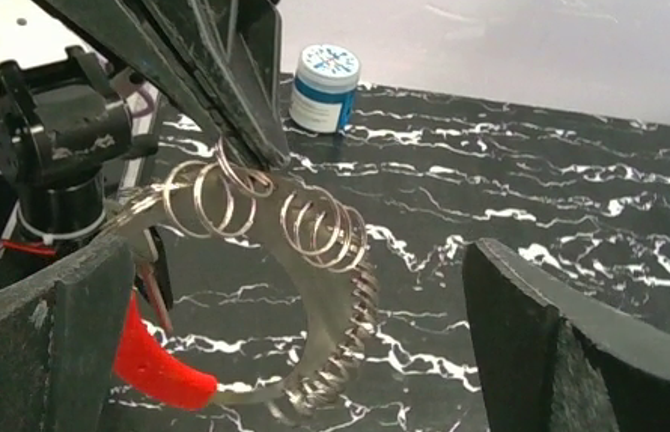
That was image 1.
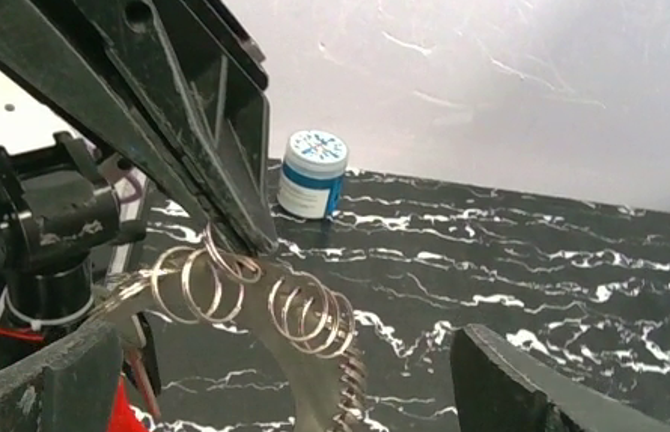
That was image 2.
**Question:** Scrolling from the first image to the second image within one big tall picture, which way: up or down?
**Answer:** Up.

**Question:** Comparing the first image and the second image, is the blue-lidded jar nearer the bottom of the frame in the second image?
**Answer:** Yes.

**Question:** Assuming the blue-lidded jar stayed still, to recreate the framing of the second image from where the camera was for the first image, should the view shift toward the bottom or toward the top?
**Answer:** Toward the top.

